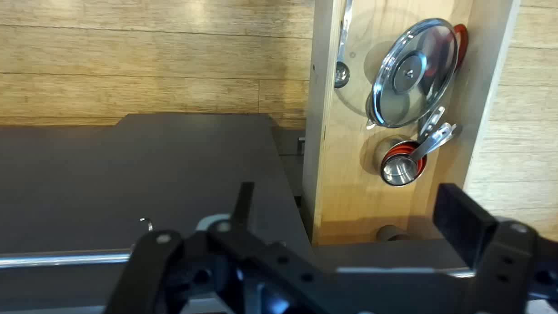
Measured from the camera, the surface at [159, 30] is 103 cm away.
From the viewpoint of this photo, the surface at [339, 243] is 67 cm away.
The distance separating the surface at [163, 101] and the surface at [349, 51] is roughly 77 cm.
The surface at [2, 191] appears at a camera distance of 53 cm.
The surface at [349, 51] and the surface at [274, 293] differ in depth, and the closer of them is the surface at [274, 293].
